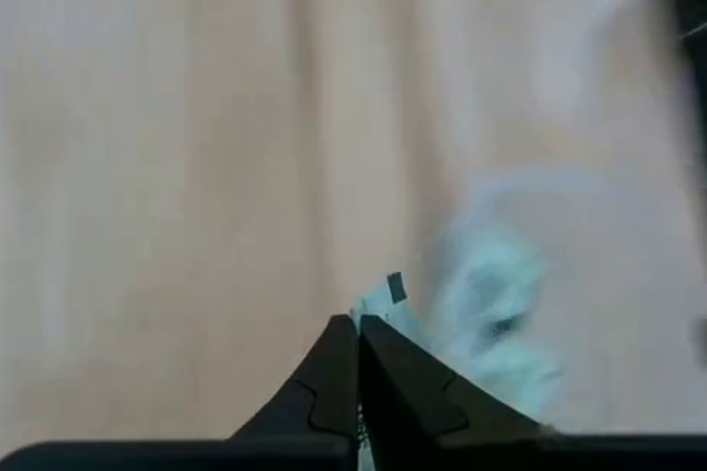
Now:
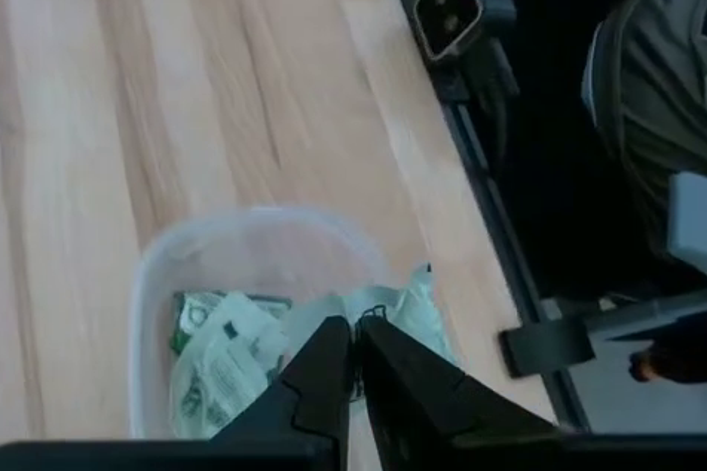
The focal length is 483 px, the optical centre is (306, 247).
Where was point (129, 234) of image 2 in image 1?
[415, 159]
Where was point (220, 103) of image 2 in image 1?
[496, 38]
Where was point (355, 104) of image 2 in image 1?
[616, 55]
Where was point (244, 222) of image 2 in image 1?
[509, 162]
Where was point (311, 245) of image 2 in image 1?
[564, 195]
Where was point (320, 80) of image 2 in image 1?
[585, 25]
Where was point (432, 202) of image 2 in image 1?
[676, 169]
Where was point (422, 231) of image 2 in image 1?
[663, 196]
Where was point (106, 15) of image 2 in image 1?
out of view
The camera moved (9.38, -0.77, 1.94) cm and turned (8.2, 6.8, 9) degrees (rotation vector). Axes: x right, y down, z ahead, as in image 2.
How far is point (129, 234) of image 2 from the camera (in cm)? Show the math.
Same point in image 1: (415, 159)
Lens distortion: small
Corrected for the turn = (415, 159) rotated by (-8.2, -6.8, -9) degrees = (346, 219)
Parallax in x = 346 - 129 = 217 px
Pixels from centre = 346 - 306 = 40 px
Depth = (focal length * move right - pixels from centre * move ahead) / parallax = (483 * 9.38 - 40 * 1.94) / 217 = (4530.54 - 77.6) / 217 = 4452.94 / 217 = 20.5 cm
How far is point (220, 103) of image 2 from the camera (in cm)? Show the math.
Same point in image 1: (496, 38)
Lens distortion: small
Corrected for the turn = (496, 38) rotated by (-8.2, -6.8, -9) degrees = (398, 101)
Parallax in x = 398 - 220 = 178 px
Pixels from centre = 398 - 306 = 92 px
Depth = (focal length * move right - pixels from centre * move ahead) / parallax = (483 * 9.38 - 92 * 1.94) / 178 = (4530.54 - 178.48) / 178 = 4352.06 / 178 = 24.4 cm
